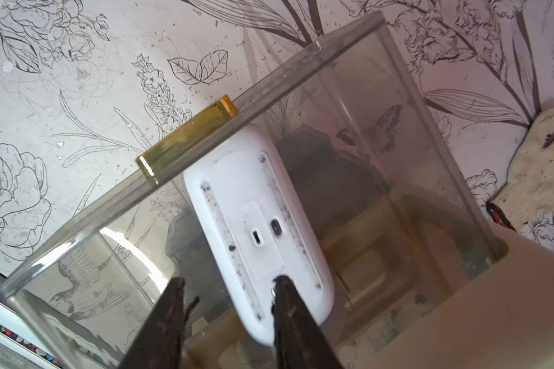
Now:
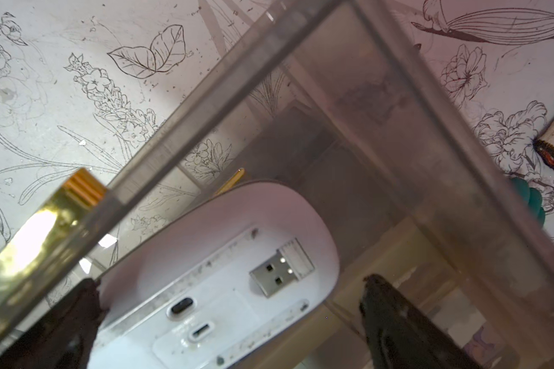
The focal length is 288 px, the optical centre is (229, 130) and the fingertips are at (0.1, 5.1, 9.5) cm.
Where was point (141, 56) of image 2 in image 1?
[192, 68]
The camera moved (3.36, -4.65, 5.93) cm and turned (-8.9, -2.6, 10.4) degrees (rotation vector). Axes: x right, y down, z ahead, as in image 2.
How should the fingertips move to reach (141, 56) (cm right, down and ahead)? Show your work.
In image 1: (192, 68)
Lens distortion: small
Without the rotation = (192, 68) rotated by (8.9, 2.6, -10.4) degrees = (189, 27)
Parallax in x = 189 - 141 = 48 px
Pixels from centre = 189 - 229 = -40 px
Depth = (focal length * move right - pixels from centre * move ahead) / parallax = (288 * 3.36 - (-40) * 5.93) / 48 = (967.68 - (-237.2)) / 48 = 1204.88 / 48 = 25.1 cm
Right of the camera ≈ -7.6 cm
Down from the camera ≈ -6.0 cm
From the fingertips = (right, down, depth) - fingertips = (-7.6, -6.0, 25.1) - (0.1, 5.1, 9.5) = (-7.7, -11.1, 15.6) cm
Between the fingers? no
